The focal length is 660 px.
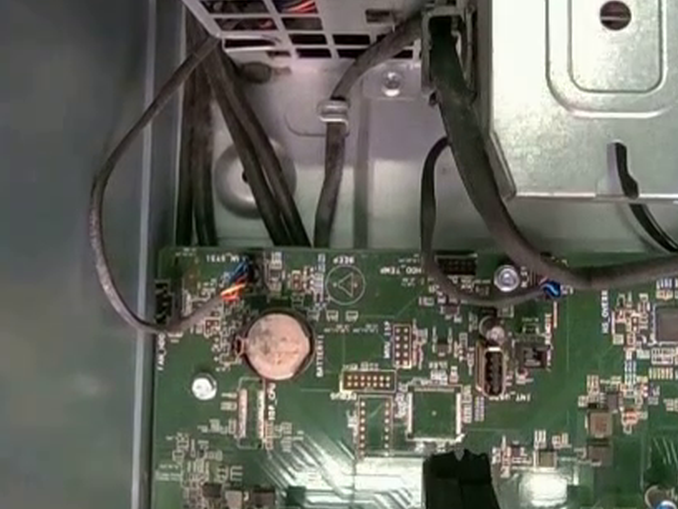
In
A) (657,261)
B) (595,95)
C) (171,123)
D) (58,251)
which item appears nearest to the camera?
(595,95)

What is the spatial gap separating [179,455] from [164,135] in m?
0.10

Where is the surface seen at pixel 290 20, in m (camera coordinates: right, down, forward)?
(-0.013, -0.065, 0.181)

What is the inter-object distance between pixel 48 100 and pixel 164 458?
117 mm

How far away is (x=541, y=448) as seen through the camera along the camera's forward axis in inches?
7.93

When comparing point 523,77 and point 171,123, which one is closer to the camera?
point 523,77

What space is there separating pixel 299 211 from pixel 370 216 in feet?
0.08

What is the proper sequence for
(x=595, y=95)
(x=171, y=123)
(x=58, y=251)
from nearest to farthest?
(x=595, y=95) → (x=58, y=251) → (x=171, y=123)

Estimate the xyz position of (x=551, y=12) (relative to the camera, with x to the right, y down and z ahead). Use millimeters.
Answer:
(41, -47, 123)

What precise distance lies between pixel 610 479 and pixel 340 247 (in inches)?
4.40

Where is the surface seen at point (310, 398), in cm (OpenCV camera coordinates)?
(-0.9, 4.5, 20.8)

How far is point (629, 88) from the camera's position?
0.399 feet

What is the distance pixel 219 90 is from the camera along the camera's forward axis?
217 mm

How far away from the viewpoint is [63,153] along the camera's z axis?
0.16 meters

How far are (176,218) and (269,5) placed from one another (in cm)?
8.4

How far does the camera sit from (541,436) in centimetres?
20.2

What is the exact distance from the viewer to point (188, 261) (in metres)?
0.21

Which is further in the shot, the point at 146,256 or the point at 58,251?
the point at 146,256

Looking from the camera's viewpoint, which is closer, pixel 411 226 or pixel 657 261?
pixel 657 261

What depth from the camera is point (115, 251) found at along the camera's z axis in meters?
0.19

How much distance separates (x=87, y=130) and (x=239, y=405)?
0.10 meters

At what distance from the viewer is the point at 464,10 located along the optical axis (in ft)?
0.48

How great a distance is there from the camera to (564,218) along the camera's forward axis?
0.700 ft
